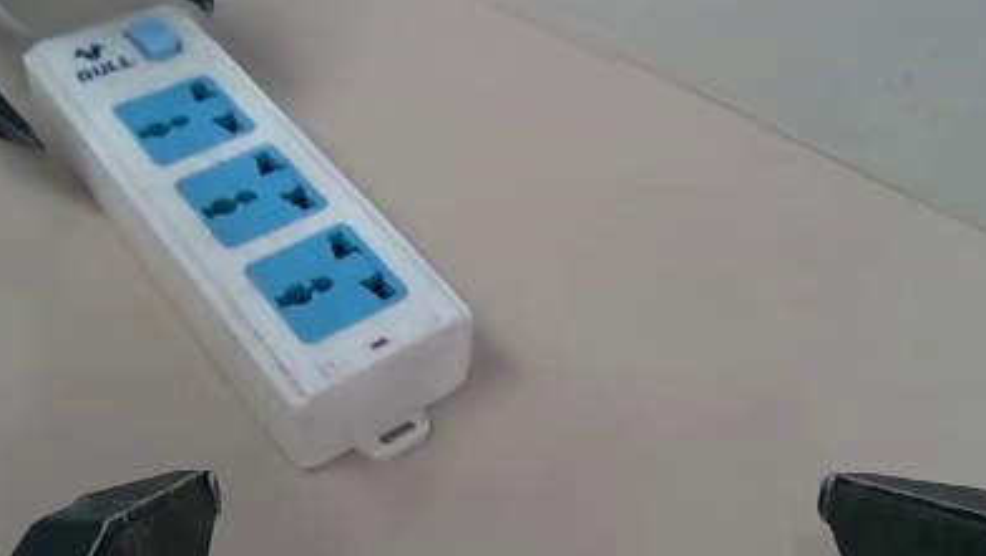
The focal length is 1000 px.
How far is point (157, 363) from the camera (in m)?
0.277
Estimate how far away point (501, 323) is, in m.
0.299
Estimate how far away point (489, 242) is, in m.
0.319
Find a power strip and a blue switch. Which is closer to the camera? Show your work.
Power strip: pixel (340, 335), depth ≈ 25.5 cm
Blue switch: pixel (157, 41), depth ≈ 32.0 cm
Comparison: 25.5 < 32.0
Answer: power strip
